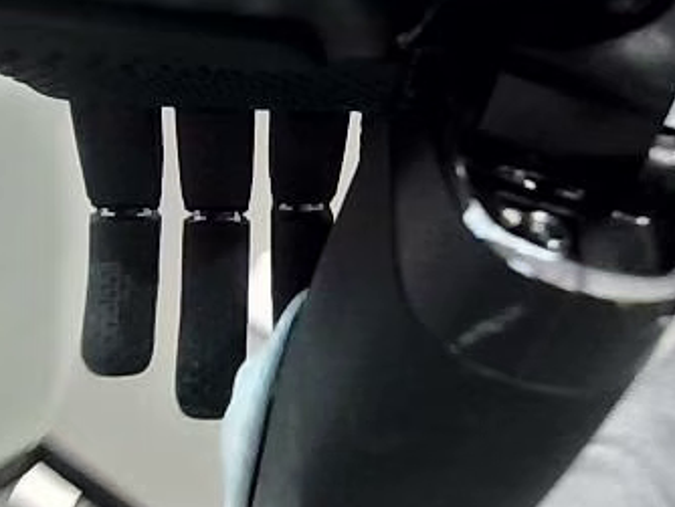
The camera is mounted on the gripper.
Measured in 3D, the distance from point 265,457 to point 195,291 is 5.5 cm.
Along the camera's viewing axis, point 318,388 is 7.8 cm out.
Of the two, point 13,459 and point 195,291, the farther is point 13,459.
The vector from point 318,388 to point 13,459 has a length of 76.7 cm.
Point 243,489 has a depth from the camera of 9.6 cm.
